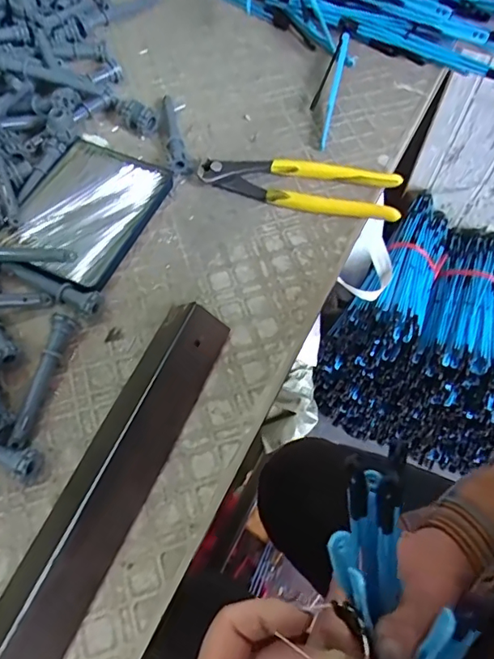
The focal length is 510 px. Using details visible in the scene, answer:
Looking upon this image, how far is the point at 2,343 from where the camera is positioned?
13.60 inches

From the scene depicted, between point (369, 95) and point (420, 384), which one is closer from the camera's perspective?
point (369, 95)

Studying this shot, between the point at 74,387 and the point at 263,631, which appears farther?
the point at 74,387

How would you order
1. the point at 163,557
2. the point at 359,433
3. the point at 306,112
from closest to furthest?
1. the point at 163,557
2. the point at 306,112
3. the point at 359,433

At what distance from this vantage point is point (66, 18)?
50.5cm

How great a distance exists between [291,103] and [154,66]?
144mm

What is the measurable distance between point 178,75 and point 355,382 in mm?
636

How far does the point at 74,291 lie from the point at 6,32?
0.995ft

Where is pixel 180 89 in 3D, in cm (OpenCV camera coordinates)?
(-6.3, -22.9, 48.3)

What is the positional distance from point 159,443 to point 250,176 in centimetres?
23.6

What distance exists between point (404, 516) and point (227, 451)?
240 millimetres

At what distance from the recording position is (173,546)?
0.301 m

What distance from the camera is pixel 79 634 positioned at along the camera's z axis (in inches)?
10.99

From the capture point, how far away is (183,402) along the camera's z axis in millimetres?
336

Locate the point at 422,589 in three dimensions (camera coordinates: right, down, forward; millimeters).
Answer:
(97, 144, 280)

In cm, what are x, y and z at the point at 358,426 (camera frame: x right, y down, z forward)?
(23.5, 20.5, 107.4)

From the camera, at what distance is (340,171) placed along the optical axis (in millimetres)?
422

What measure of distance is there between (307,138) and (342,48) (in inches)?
4.33

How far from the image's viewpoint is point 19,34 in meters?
0.485

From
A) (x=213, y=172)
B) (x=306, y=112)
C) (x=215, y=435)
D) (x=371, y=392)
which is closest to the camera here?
(x=215, y=435)

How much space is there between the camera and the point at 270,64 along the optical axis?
1.655ft

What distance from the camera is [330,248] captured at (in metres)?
0.400

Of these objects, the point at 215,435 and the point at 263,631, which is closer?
the point at 263,631
